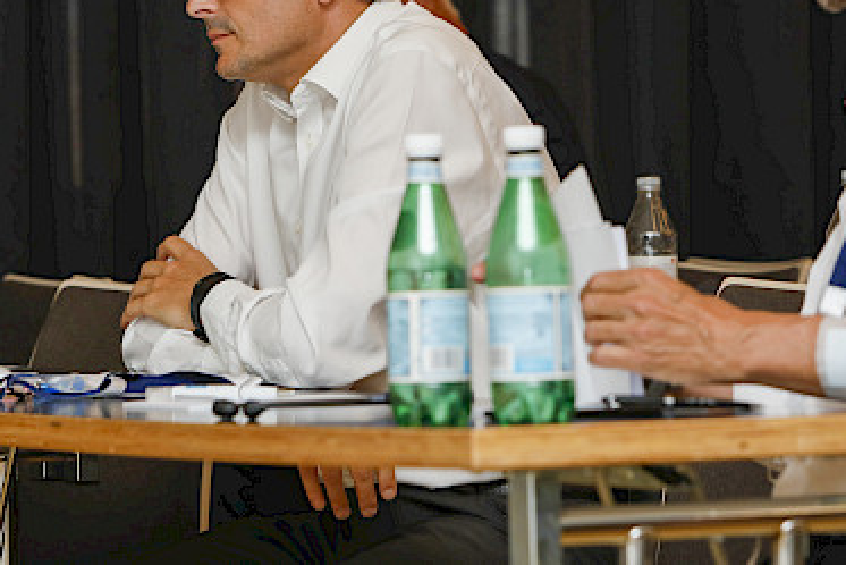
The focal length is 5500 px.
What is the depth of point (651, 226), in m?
5.684
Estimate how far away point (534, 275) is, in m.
4.306
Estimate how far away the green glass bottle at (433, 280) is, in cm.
435.5
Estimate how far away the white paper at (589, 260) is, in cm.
446.9
